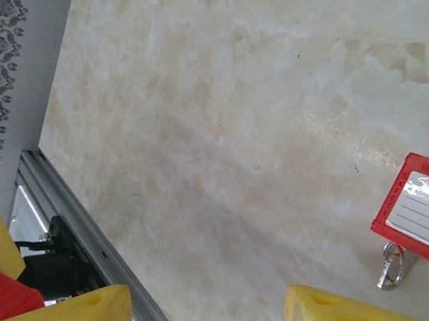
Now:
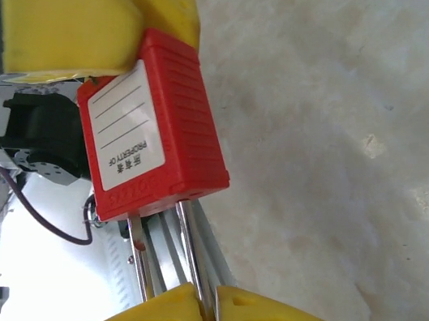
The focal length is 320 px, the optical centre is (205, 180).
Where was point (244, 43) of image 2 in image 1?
[131, 129]
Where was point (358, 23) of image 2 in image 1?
[210, 95]
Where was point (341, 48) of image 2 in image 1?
[205, 120]
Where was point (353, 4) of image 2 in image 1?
[200, 78]
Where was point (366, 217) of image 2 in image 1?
[275, 271]
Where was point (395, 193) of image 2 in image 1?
[287, 244]
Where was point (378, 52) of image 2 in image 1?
[233, 119]
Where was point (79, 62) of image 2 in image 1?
moved
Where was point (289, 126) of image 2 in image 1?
[191, 201]
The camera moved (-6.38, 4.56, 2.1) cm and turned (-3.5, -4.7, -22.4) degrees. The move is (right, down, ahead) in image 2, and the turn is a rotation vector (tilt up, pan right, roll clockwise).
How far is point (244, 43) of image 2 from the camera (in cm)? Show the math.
In image 1: (131, 129)
Lens distortion: small
Without the rotation = (131, 129) rotated by (3.5, 4.7, 22.4) degrees = (185, 91)
Parallax in x = 185 − 244 = -59 px
Pixels from centre = 185 − 205 = -20 px
Depth = (focal length × move right − pixels from centre × move ahead) / parallax = (320 × (-6.38) − (-20) × 2.1) / (-59) = (-2041.6 − (-42)) / (-59) = -1999.6 / (-59) = 33.9 cm
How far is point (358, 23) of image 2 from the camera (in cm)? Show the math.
In image 1: (210, 95)
Lens distortion: small
Without the rotation = (210, 95) rotated by (3.5, 4.7, 22.4) degrees = (273, 87)
Parallax in x = 273 − 358 = -85 px
Pixels from centre = 273 − 205 = 68 px
Depth = (focal length × move right − pixels from centre × move ahead) / parallax = (320 × (-6.38) − 68 × 2.1) / (-85) = (-2041.6 − 142.8) / (-85) = -2184.4 / (-85) = 25.7 cm
